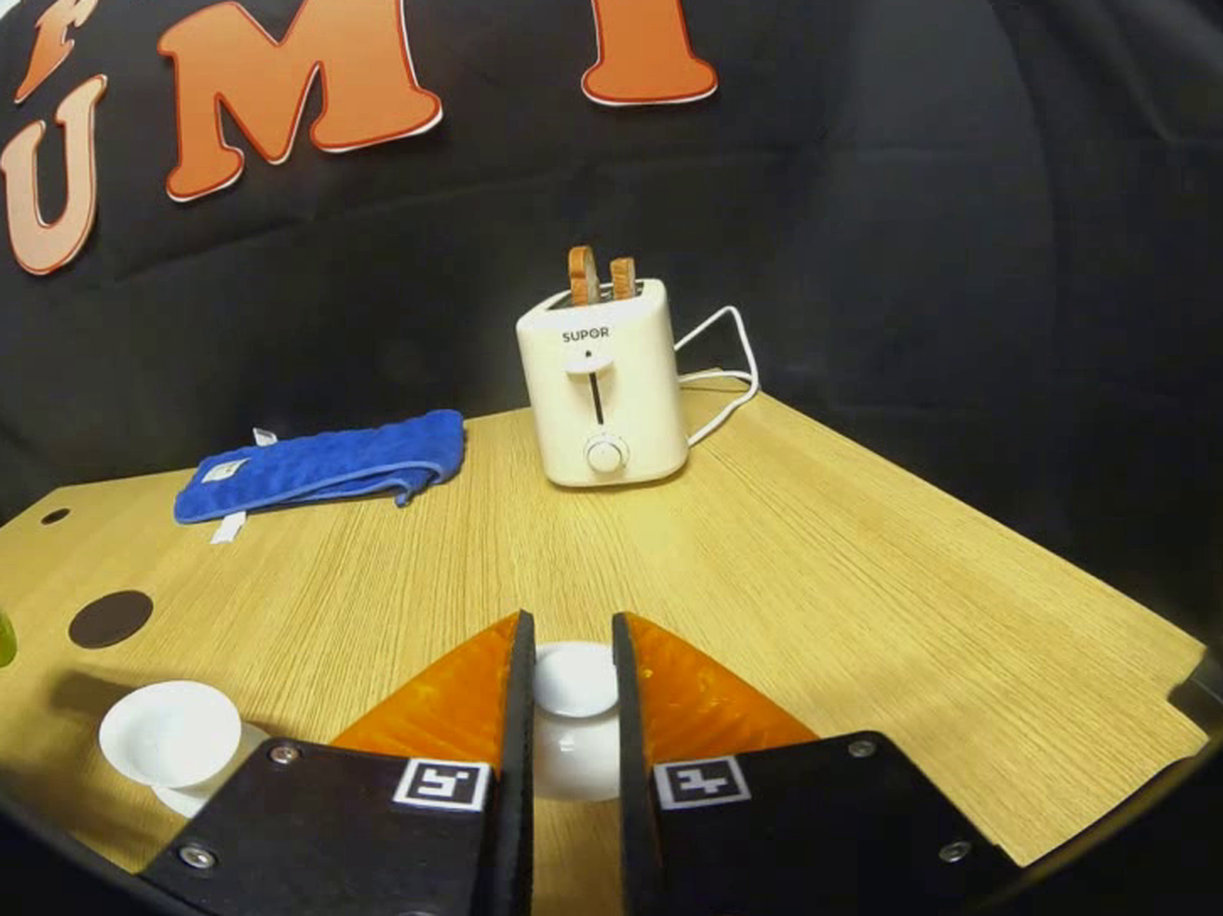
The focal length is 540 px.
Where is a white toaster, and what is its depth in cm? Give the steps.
Location: (602, 379)
Endpoints: (530, 398), (676, 375)
Span in the image = √((676 − 530)² + (398 − 375)²) = 148 px
Actual span ≈ 11.8 cm
Depth = focal length × actual span ÷ span in the image = 540 × 11.8 ÷ 148 = 43.1 cm
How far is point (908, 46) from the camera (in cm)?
42.4
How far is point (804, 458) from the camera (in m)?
0.416
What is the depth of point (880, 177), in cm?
52.4
